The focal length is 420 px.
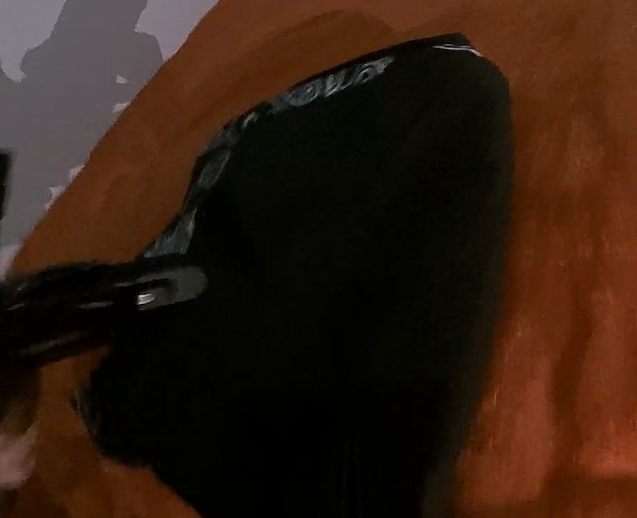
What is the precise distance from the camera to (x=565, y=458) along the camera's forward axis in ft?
0.39

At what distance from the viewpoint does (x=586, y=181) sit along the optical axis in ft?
0.57

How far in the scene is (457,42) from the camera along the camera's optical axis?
239mm

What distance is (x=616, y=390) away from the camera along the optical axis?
0.397 ft

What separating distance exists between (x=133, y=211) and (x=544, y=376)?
42.5 cm

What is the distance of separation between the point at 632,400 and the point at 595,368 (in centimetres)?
2.0

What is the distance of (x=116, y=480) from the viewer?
9.45 inches

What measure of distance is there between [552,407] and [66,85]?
1048 millimetres

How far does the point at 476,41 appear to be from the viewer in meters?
0.28

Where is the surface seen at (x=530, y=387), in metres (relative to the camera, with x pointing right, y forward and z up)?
(0.081, 0.141, -0.047)

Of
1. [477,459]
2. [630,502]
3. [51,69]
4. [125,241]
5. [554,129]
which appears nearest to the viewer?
[630,502]

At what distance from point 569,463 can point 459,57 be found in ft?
0.75

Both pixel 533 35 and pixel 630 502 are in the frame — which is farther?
pixel 533 35

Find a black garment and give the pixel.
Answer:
(352, 259)

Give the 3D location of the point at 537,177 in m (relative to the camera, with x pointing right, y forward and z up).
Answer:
(0.108, 0.189, 0.045)

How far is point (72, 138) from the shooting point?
2.672ft

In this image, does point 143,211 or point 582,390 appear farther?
point 143,211

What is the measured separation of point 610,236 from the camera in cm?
15.3
